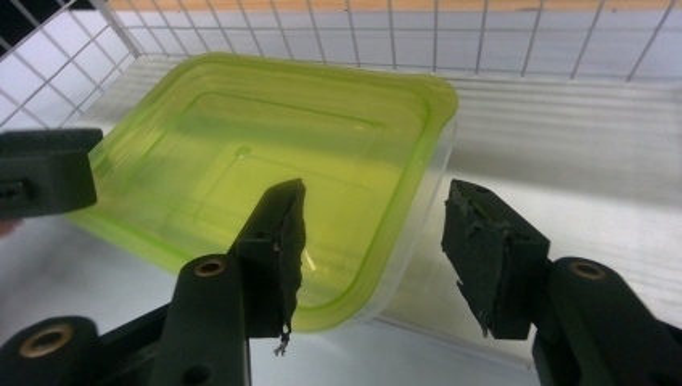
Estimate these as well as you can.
(1) depth of the container at pixel (x=242, y=151)
Solution: 0.205 metres
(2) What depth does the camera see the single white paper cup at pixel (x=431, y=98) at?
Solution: Not visible
(3) Please estimate how far the spot at (x=623, y=224) lies from the spot at (x=494, y=81).
Solution: 0.105 metres
